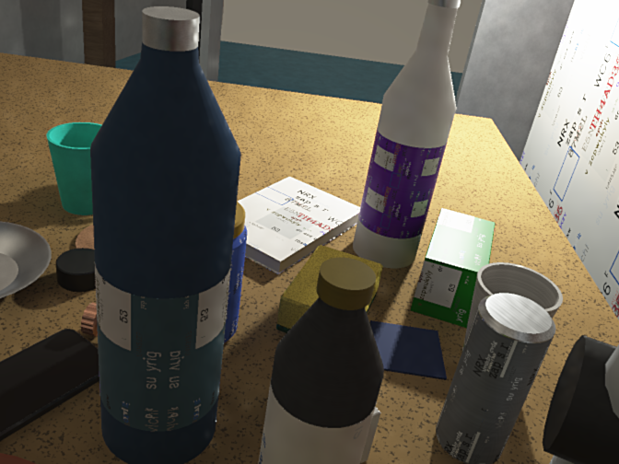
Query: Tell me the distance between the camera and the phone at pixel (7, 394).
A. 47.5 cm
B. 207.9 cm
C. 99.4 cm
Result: A.
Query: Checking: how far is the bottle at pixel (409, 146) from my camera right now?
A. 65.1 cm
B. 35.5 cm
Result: A.
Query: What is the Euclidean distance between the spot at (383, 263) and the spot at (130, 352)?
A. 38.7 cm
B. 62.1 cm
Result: A.
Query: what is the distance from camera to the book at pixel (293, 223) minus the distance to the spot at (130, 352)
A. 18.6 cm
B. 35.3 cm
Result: B.
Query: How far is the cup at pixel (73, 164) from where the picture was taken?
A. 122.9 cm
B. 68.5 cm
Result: B.
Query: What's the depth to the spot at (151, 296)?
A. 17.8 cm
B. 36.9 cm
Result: B.
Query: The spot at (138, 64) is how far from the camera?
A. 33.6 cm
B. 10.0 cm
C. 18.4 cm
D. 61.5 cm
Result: A.
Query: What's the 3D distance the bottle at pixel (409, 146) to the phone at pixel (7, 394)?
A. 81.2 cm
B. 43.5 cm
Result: B.
